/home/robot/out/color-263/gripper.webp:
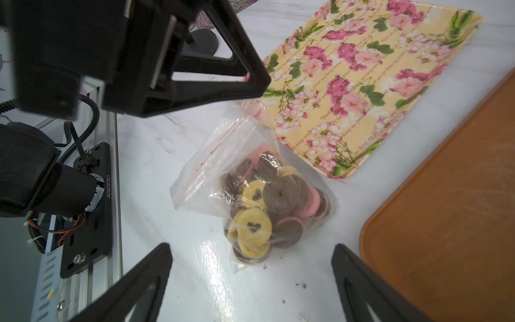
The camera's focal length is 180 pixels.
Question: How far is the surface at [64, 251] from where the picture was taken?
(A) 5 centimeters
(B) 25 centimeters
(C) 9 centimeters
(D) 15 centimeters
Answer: B

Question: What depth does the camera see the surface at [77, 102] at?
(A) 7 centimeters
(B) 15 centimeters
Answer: A

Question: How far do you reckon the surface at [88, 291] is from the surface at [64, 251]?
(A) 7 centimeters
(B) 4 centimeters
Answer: A

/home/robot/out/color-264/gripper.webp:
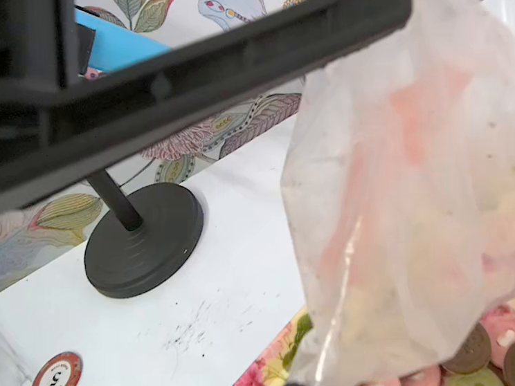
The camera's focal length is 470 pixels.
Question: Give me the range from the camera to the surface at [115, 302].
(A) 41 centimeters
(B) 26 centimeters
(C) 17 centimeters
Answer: A

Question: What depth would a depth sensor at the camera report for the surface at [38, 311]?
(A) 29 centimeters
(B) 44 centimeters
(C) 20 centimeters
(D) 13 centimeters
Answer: B

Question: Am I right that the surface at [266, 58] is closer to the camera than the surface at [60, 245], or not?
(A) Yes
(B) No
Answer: A

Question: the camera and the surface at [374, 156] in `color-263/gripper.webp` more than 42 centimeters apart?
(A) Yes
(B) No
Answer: B

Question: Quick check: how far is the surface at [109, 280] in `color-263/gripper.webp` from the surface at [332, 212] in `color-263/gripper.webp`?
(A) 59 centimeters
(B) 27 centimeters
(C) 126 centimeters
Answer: B

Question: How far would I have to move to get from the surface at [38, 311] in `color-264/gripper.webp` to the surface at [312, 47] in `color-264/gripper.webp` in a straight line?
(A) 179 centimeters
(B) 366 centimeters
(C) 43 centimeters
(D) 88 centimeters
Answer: C

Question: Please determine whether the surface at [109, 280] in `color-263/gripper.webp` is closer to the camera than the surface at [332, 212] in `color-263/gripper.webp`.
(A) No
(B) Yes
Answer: A

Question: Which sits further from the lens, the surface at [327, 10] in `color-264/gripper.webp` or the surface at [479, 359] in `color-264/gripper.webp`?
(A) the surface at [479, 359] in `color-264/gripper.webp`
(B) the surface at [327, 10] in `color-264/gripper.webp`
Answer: A

